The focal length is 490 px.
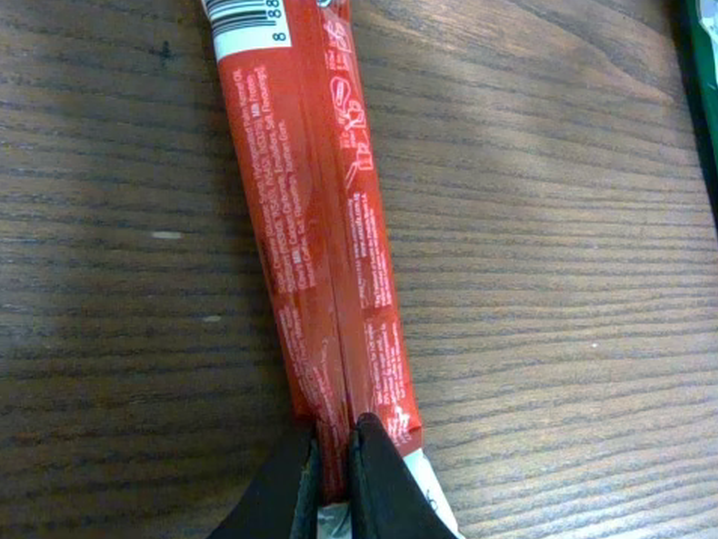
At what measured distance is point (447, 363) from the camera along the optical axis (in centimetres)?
11.8

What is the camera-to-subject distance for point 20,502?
0.08 meters

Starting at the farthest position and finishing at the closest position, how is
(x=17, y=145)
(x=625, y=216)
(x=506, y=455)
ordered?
(x=625, y=216)
(x=506, y=455)
(x=17, y=145)

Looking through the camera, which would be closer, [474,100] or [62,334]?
[62,334]

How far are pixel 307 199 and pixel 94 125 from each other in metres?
0.04

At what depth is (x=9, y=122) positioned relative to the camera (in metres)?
0.08

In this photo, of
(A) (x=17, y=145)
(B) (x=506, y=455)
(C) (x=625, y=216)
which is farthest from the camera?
(C) (x=625, y=216)

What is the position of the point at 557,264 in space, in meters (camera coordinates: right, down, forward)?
(0.054, -0.001, 0.138)

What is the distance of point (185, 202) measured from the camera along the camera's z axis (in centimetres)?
9.2

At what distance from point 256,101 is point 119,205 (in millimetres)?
31

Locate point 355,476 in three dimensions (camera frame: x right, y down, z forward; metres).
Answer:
(-0.001, 0.031, 0.073)

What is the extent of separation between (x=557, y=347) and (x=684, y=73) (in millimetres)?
113

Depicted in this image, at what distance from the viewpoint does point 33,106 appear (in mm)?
81

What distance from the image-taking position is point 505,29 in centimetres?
13.6

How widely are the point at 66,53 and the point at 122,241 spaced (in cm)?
3.5

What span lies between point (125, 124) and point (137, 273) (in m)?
0.03

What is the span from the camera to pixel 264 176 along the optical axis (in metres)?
0.09

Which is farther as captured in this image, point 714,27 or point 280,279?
point 714,27

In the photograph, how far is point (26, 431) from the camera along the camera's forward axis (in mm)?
77

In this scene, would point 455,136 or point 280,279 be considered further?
point 455,136

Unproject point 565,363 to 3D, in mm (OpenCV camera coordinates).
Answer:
(56, 26, 137)

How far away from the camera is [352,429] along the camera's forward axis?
0.09 m

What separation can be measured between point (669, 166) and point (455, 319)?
0.10 meters
